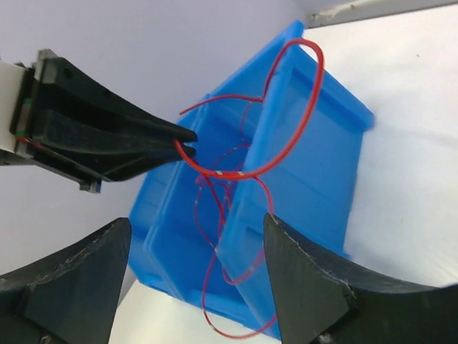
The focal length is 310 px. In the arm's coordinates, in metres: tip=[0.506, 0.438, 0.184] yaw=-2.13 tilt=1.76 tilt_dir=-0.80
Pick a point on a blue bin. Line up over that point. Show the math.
Blue bin: at (311, 185)
Going straight down, the gripper lands at: (379, 329)
Gap right in the picture ≈ 0.026 m (as if seen from straight overhead; perspective puts the point's pixel left of the landing spot)
Gap up in the picture ≈ 0.083 m
Picture right, in the arm's axes = (cos(yaw), sin(yaw)) = (cos(-2.13), sin(-2.13)) = (-0.531, -0.848)
Picture up, in the arm's axes = (-sin(yaw), cos(yaw)) = (0.848, -0.531)
Move = gap right · picture right + gap up · picture up = 0.026 · (-0.531, -0.848) + 0.083 · (0.848, -0.531) = (0.057, -0.066) m
Goal = tip + move = (0.506, 0.438) + (0.057, -0.066) = (0.563, 0.372) m
Distance to move = √(0.057² + (-0.066)²) = 0.087 m
Lined up before the move (within 0.02 m)? 0.087 ≥ 0.02, so no
